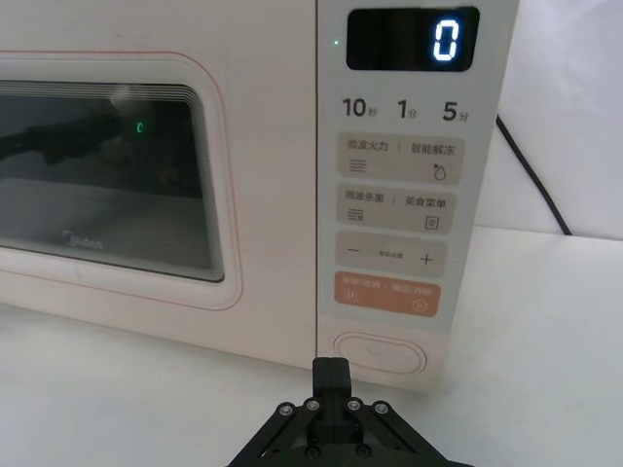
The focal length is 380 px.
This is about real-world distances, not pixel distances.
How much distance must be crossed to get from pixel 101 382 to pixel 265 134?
0.22 meters

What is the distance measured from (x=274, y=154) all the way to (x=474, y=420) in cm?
21.0

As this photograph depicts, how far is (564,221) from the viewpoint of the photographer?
1.479 feet

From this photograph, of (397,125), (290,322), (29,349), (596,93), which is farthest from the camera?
(596,93)

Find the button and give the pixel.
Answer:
(380, 353)

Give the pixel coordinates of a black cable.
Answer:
(533, 178)

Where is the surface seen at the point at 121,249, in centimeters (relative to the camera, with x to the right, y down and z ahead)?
(-13.1, 0.9, 26.3)

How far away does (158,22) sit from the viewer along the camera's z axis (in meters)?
0.18

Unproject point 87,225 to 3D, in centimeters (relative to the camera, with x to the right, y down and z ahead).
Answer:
(-15.3, -0.7, 26.1)

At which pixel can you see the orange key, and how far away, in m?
(386, 293), 0.214 m

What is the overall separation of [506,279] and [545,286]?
0.114ft

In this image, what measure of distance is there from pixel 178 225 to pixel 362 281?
0.388ft

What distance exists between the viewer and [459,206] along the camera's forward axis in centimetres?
18.1

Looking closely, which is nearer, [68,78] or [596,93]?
[68,78]

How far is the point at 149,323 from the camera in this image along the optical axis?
29.0 centimetres

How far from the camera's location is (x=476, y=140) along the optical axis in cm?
16.6

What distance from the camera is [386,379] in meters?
0.25

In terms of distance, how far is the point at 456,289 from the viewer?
7.93 inches

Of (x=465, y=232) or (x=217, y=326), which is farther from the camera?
(x=217, y=326)

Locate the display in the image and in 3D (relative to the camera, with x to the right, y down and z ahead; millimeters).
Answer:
(413, 40), at (42, -80, 155)

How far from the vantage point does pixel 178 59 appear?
0.19m
